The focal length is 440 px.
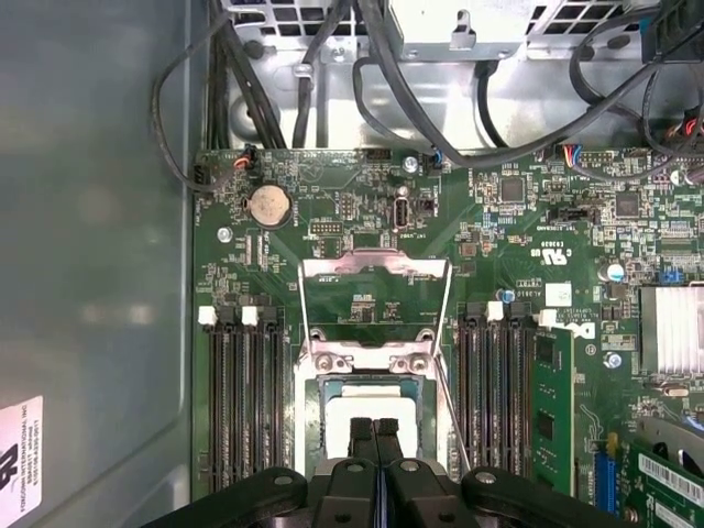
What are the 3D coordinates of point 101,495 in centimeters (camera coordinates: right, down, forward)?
(-8.5, 7.7, 14.7)

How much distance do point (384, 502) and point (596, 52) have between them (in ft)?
0.835

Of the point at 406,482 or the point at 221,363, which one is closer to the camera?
the point at 406,482

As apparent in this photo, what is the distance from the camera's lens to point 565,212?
21.2cm

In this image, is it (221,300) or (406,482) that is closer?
(406,482)

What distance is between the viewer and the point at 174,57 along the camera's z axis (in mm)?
204

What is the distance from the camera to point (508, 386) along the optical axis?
213mm

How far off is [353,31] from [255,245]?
123 mm

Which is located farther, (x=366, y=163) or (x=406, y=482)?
(x=366, y=163)

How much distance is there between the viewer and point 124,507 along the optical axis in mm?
162

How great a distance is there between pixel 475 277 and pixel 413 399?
0.068 m

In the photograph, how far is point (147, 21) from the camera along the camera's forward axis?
179 millimetres

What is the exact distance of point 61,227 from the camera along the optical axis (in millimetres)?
124

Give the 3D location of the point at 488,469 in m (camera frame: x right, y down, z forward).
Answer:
(0.036, 0.052, 0.113)

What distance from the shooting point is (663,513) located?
172mm

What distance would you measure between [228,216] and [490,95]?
0.504ft

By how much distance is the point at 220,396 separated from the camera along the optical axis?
0.217 m

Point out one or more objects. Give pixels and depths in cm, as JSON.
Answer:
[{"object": "raised cpu cover", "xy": [374, 265], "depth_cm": 21.6}]
